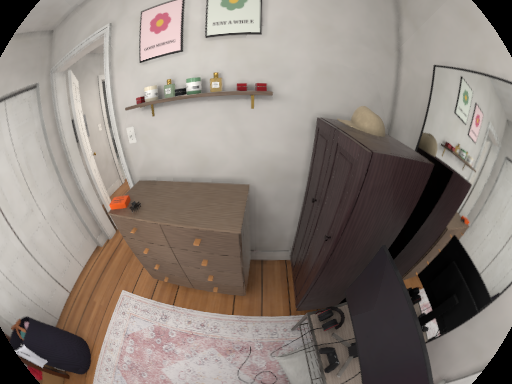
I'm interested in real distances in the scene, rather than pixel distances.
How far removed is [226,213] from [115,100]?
107.2 centimetres

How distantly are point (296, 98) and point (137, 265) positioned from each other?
2001mm

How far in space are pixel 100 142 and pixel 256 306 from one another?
3263 mm

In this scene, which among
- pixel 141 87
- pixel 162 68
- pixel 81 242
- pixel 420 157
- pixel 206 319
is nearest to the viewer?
pixel 420 157

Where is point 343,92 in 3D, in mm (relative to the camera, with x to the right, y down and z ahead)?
(487, -554, 776)

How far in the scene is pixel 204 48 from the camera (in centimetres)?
66.6

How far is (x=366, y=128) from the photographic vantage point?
638 mm

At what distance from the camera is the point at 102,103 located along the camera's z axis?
184.8 centimetres

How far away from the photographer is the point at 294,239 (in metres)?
1.39

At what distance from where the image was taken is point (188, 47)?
654mm

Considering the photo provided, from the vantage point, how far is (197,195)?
38.72 inches

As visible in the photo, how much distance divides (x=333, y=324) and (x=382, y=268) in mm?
424

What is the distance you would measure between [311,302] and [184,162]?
130.9 centimetres

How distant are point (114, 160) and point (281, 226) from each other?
10.231ft

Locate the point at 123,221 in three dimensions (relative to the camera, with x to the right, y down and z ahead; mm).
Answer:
(-798, 178, 828)

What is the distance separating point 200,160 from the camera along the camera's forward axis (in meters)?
1.04

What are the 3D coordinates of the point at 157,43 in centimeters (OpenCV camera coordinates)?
(-54.8, -82.6, 60.5)

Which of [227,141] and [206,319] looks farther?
[206,319]

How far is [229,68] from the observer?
0.74 metres

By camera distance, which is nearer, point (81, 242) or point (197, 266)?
point (197, 266)

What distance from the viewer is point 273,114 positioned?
87.9cm

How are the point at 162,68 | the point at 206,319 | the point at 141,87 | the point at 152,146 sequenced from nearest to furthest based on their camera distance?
the point at 162,68
the point at 141,87
the point at 152,146
the point at 206,319
